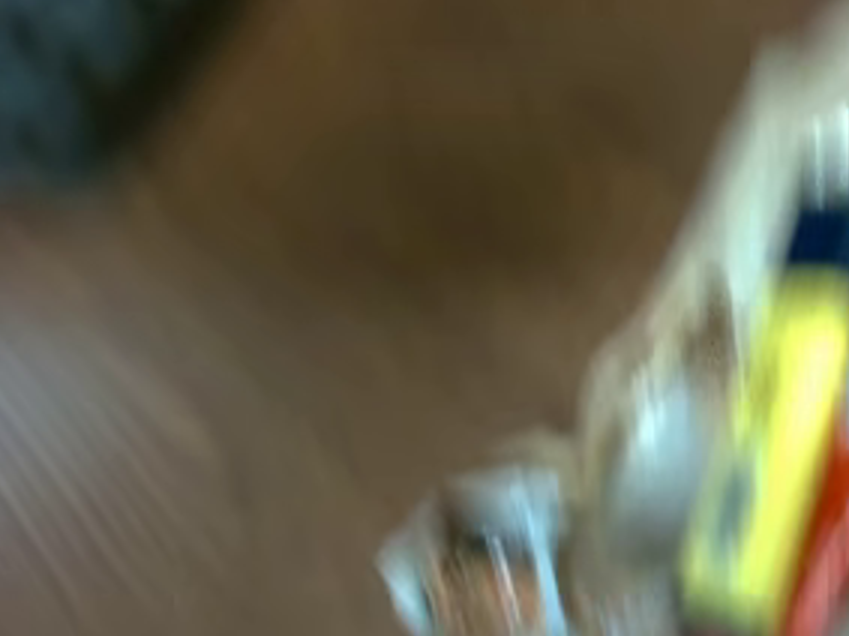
**Question:** Quick question, how long is the yellow highlighter at pixel (x=748, y=529)?
A. 3 inches
B. 4 inches
C. 2 inches
**Answer:** B.

**Question:** How wide do my fingers need to spread to hold the yellow highlighter at pixel (x=748, y=529)? Roughly is fine.
**Answer:** 1 inch

